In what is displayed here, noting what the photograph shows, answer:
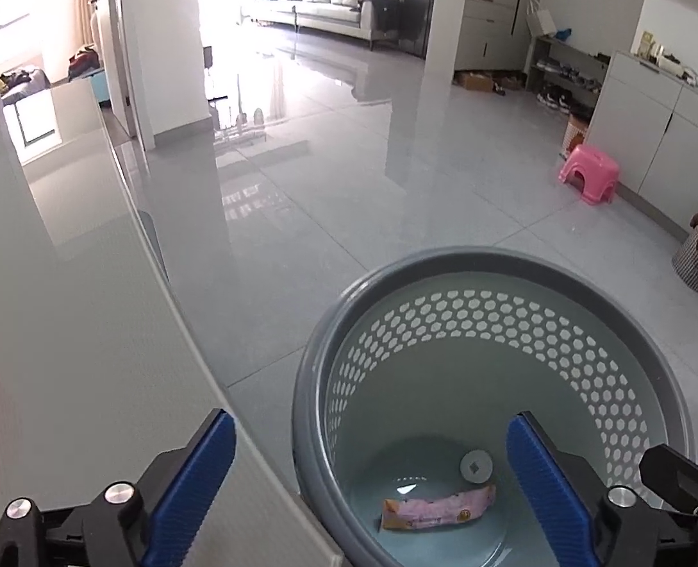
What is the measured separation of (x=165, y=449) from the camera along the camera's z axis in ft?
0.489

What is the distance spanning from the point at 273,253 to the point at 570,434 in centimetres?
120.1

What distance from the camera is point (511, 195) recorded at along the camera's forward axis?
1.749 m

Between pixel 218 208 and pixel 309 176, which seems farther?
pixel 309 176

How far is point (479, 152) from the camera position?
2.057 m

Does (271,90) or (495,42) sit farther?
(495,42)

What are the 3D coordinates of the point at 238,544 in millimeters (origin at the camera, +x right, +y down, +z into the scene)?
(-45, 100, 124)

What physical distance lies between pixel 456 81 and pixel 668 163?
207.0 centimetres

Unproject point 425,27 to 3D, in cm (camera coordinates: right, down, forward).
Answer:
(74.8, -267.9, 340.7)

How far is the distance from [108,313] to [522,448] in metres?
0.222

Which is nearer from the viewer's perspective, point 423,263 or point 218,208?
point 423,263

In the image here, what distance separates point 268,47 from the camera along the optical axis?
3.909m

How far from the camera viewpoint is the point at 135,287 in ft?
0.716

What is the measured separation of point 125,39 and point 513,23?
3276mm

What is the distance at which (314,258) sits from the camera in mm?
1363

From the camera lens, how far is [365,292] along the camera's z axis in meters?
0.243

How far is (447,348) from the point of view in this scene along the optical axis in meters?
0.336

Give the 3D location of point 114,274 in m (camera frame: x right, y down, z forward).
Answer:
(-0.155, -0.008, 0.226)

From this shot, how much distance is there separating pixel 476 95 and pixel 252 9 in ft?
15.140

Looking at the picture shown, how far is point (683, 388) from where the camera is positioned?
0.981m

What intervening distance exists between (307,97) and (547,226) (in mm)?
1878

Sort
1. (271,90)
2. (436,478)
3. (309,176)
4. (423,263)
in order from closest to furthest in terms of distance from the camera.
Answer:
(423,263) → (436,478) → (309,176) → (271,90)

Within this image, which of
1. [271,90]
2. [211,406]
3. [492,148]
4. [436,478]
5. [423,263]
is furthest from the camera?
[271,90]
